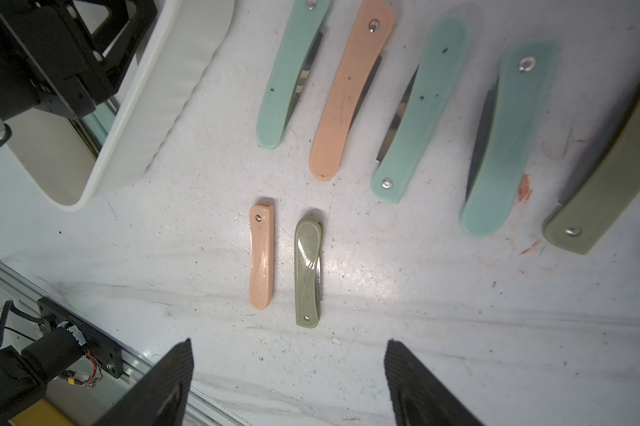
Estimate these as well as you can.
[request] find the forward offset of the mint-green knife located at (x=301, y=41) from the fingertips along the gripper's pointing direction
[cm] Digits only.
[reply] 12.2
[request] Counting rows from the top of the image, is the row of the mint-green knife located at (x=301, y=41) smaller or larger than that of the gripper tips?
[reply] smaller
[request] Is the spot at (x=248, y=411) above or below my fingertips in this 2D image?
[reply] below
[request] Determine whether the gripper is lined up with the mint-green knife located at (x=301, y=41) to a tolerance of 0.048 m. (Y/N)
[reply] N
